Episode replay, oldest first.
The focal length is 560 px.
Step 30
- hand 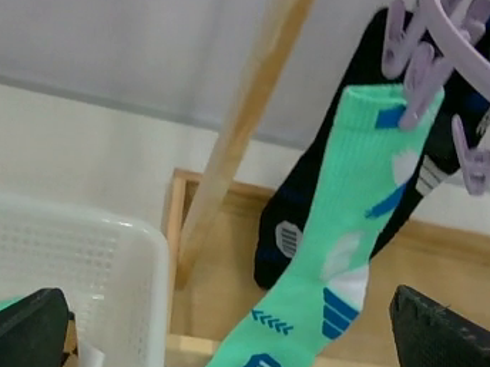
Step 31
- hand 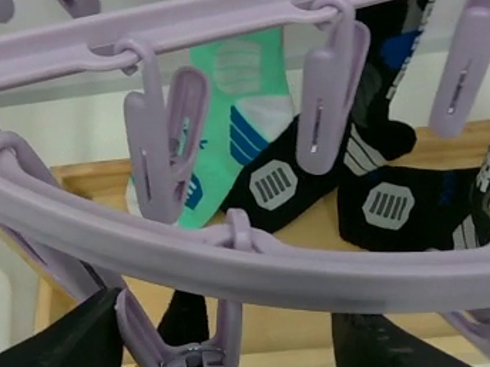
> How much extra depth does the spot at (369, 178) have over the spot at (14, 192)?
438 mm.
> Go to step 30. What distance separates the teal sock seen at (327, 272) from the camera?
495 mm.
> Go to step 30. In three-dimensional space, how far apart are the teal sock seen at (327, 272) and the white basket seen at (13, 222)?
299 mm.
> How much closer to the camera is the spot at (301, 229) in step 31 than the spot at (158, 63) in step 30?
180 mm.
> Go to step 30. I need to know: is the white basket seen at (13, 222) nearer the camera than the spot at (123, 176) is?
Yes.
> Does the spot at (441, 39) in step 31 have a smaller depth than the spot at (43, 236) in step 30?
No.
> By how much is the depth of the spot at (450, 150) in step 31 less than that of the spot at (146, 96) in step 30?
201 mm.
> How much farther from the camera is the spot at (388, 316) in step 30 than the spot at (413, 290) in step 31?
581 mm.
